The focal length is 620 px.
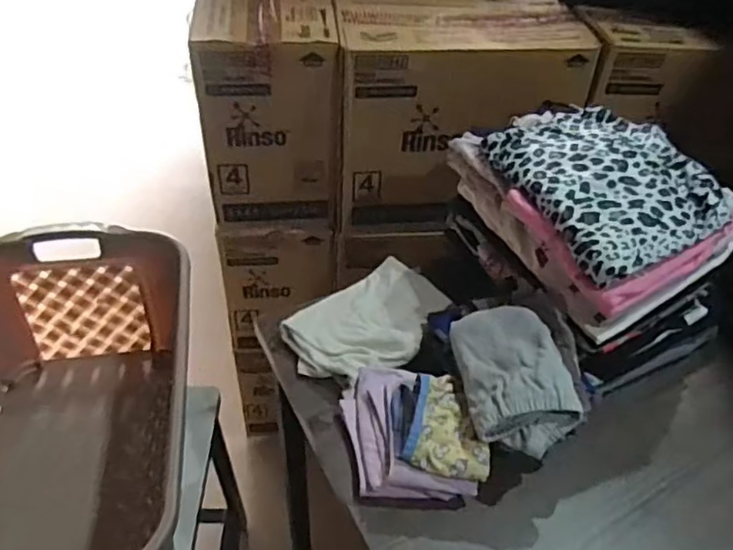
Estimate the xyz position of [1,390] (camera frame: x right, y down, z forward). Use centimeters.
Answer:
(-59.7, 18.9, 102.8)

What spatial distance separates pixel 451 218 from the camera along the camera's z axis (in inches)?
36.13

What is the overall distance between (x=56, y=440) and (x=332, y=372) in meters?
0.607

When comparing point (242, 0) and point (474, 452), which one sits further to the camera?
point (242, 0)

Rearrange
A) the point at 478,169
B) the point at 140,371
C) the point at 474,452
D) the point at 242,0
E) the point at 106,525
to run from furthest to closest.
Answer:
the point at 140,371, the point at 242,0, the point at 106,525, the point at 478,169, the point at 474,452

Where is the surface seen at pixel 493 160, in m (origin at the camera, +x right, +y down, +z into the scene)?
(0.159, -0.143, 0.765)

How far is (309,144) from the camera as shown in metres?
1.005

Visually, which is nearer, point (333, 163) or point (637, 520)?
point (637, 520)

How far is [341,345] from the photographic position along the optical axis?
0.813m

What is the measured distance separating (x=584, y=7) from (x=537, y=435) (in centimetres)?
77.6

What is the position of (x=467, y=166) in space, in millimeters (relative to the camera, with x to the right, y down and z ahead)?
(133, -143, 805)

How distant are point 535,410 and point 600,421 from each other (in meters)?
0.156

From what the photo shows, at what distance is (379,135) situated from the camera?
3.249 ft

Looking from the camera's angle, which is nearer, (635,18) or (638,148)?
(638,148)

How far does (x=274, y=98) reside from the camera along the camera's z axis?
0.946 m

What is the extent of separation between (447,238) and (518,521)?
1.493 ft

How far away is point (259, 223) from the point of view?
1.128 metres

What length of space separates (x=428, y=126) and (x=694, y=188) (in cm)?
42.5

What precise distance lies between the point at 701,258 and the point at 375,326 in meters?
0.407

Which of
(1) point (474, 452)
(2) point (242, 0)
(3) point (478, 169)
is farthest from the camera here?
(2) point (242, 0)

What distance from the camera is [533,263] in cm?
74.9

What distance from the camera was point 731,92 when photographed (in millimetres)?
1058

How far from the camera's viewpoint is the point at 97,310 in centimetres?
106.0
